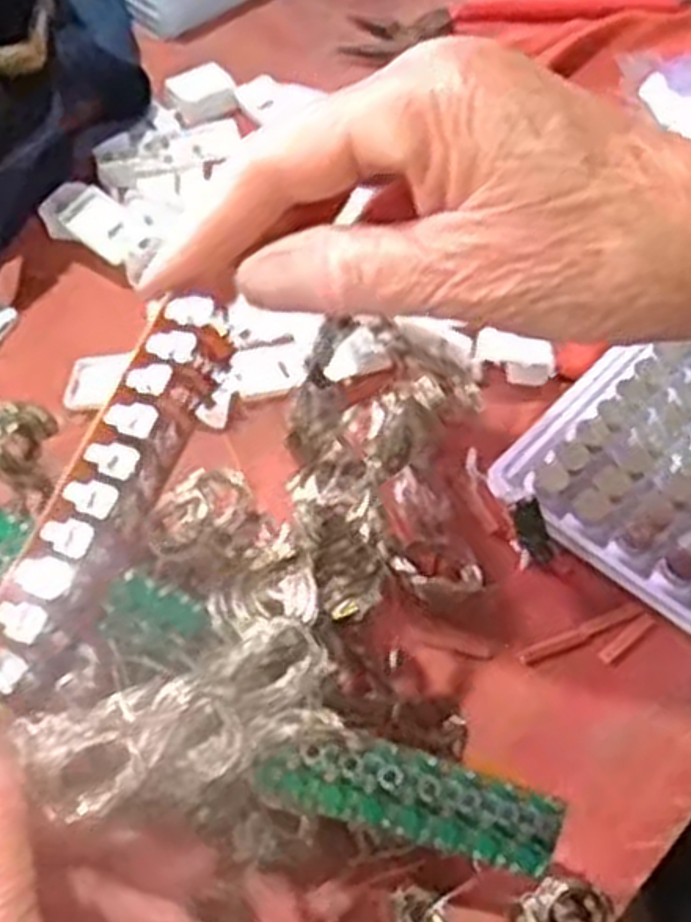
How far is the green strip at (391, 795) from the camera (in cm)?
30.2
